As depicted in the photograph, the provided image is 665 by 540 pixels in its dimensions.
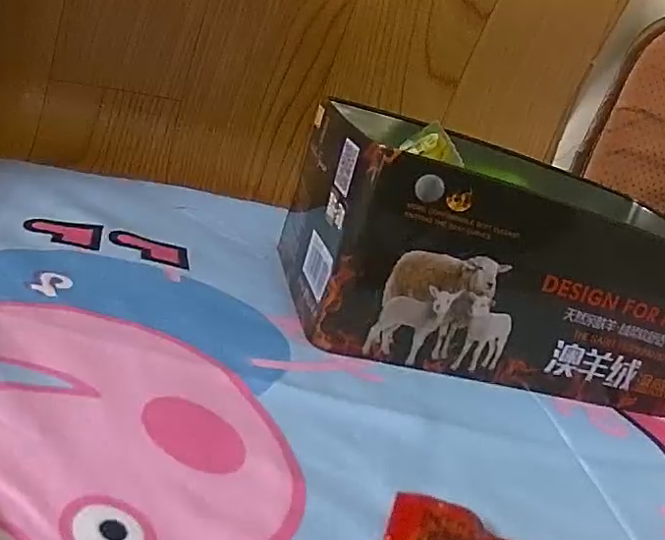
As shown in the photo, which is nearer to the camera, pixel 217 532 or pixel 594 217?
pixel 217 532

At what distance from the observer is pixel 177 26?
16.75 inches

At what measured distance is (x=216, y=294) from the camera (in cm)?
30.0

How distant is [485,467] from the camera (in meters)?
0.24

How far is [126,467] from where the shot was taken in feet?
0.61

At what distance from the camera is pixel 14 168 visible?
1.236 ft

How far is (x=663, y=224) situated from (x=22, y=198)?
33.9 centimetres

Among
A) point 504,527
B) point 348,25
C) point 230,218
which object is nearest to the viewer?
point 504,527

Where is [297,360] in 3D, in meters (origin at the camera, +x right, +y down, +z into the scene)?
(-0.013, 0.033, 0.267)

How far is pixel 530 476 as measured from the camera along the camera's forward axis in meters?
0.24

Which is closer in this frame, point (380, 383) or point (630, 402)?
point (380, 383)

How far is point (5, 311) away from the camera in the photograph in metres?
0.24

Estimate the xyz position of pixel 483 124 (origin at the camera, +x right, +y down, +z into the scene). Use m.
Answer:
(0.105, -0.105, 0.504)

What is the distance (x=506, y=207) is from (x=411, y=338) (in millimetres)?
63

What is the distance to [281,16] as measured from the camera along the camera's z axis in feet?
1.43

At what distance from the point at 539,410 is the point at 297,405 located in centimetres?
11.1

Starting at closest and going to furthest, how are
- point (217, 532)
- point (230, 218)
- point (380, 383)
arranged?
point (217, 532), point (380, 383), point (230, 218)

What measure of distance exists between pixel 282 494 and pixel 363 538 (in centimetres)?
2.6

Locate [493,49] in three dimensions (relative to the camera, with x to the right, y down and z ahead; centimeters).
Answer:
(10.7, -15.2, 47.4)

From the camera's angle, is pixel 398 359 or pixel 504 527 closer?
pixel 504 527

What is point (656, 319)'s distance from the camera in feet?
0.99

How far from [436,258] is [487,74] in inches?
10.09

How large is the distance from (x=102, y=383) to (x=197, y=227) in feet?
0.54
